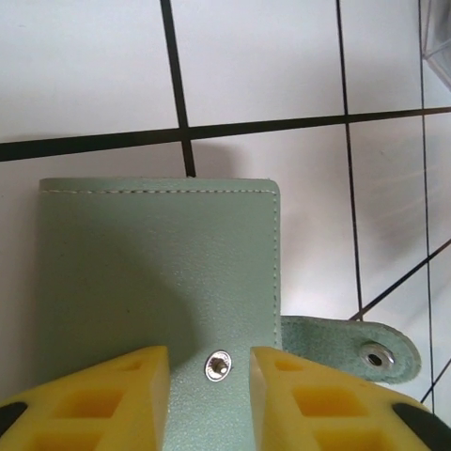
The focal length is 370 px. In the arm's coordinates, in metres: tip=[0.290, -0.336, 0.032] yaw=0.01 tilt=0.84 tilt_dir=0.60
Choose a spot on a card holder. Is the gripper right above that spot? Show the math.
Card holder: pixel (158, 272)
Spot straight below the gripper: (206, 362)
Gap right in the picture ≈ -0.014 m
Gap up in the picture ≈ 0.024 m
Picture right, in the arm's axes = (cos(yaw), sin(yaw)) = (cos(0.01), sin(0.01)) = (1.000, 0.010)
Picture up, in the arm's axes = (-sin(yaw), cos(yaw)) = (-0.010, 1.000)
Move = gap right · picture right + gap up · picture up = -0.014 · (1.000, 0.010) + 0.024 · (-0.010, 1.000) = (-0.014, 0.024) m
Target = tip + move = (0.290, -0.336) + (-0.014, 0.024) = (0.276, -0.312) m
Distance to move = √((-0.014)² + 0.024²) = 0.028 m
Lined up (within 0.02 m)? 0.028 ≥ 0.02, so no
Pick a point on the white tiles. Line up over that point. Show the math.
White tiles: pixel (45, 65)
Spot straight below the gripper: (206, 362)
Gap right in the picture ≈ -0.031 m
Gap up in the picture ≈ 0.072 m
Picture right, in the arm's axes = (cos(yaw), sin(yaw)) = (cos(0.01), sin(0.01)) = (1.000, 0.010)
Picture up, in the arm's axes = (-sin(yaw), cos(yaw)) = (-0.010, 1.000)
Move = gap right · picture right + gap up · picture up = -0.031 · (1.000, 0.010) + 0.072 · (-0.010, 1.000) = (-0.032, 0.072) m
Target = tip + move = (0.290, -0.336) + (-0.032, 0.072) = (0.258, -0.264) m
Distance to move = √((-0.032)² + 0.072²) = 0.079 m
Lined up before the move (within 0.02 m)? 0.079 ≥ 0.02, so no
